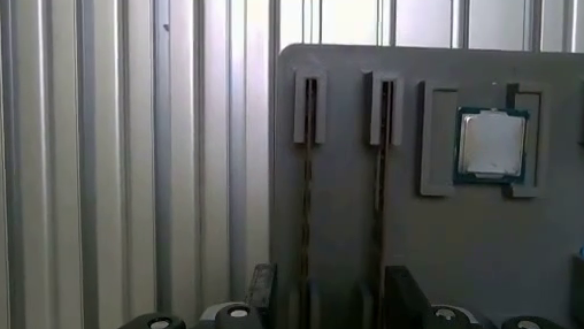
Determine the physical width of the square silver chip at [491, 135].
3.2cm
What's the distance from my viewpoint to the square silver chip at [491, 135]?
22.3cm
